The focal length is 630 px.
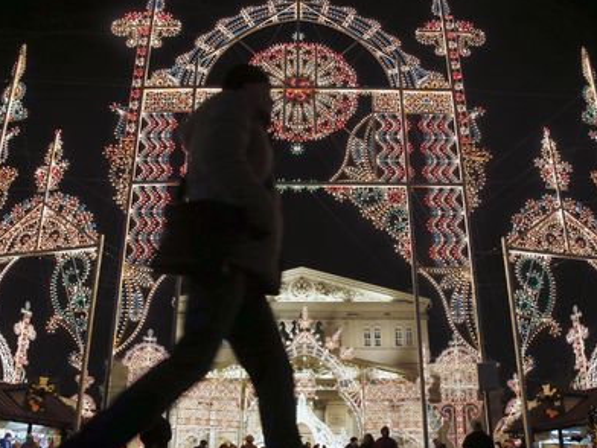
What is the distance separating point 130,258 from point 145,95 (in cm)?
306

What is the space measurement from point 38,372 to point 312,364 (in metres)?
14.0

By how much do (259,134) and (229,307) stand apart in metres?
0.78

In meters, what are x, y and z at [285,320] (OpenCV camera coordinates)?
(-0.69, 5.17, 33.56)

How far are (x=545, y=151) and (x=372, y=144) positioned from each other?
3.19m

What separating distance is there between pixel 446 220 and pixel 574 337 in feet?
48.5

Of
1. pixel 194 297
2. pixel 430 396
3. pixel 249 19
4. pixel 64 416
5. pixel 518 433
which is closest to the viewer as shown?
pixel 194 297

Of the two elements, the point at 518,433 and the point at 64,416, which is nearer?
the point at 64,416

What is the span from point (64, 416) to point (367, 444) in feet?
40.9

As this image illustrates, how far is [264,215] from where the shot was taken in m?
2.25

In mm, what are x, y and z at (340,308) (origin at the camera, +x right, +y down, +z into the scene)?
(2363, 4776, 35464)

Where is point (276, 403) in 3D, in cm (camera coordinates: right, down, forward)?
(-8, 68, 239)

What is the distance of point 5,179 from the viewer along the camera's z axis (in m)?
11.4

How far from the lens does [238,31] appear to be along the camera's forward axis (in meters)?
12.2

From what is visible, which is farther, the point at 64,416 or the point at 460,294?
the point at 64,416

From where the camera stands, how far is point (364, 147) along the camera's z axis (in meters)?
11.5

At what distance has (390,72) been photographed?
467 inches

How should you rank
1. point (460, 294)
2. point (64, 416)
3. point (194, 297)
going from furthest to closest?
point (64, 416)
point (460, 294)
point (194, 297)

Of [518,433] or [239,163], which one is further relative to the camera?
[518,433]

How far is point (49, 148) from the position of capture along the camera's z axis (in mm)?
11910

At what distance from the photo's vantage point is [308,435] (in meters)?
22.5

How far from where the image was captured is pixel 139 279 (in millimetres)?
10385

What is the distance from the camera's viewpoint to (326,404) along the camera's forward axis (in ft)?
95.8
